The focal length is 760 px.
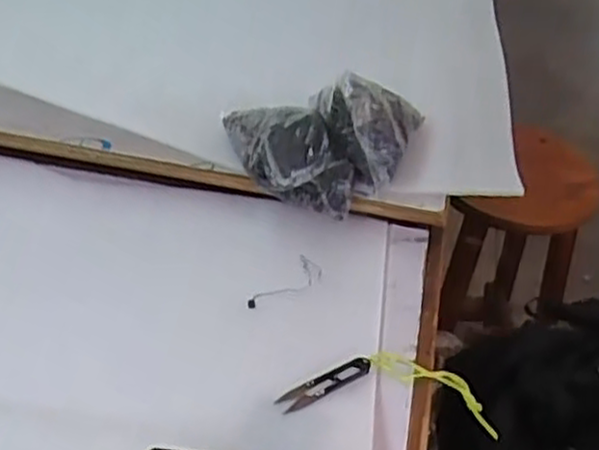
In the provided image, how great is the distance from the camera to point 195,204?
0.866 meters

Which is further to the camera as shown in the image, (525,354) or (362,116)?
(525,354)

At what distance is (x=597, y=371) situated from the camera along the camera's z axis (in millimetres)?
837

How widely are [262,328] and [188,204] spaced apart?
175 mm

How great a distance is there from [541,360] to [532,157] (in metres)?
0.418

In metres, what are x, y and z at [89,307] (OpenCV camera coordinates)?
(-0.211, 0.083, 0.772)

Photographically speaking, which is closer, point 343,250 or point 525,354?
point 343,250

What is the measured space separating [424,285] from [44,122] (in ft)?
1.573

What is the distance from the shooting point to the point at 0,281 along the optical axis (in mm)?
768

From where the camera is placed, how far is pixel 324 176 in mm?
836

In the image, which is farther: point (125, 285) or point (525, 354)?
point (525, 354)

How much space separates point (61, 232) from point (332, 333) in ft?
0.993

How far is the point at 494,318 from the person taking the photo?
1.714m

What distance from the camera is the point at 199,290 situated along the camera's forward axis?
31.22 inches

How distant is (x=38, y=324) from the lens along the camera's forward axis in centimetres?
75.6

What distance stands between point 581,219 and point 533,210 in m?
0.135

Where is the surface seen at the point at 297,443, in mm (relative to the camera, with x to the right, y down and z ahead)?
(-2, 183, 633)

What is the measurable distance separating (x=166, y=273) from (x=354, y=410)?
247 mm

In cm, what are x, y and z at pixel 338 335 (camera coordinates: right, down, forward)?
(4.0, 11.3, 77.4)

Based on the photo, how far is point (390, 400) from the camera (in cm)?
71.7

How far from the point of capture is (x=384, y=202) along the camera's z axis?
2.818 ft
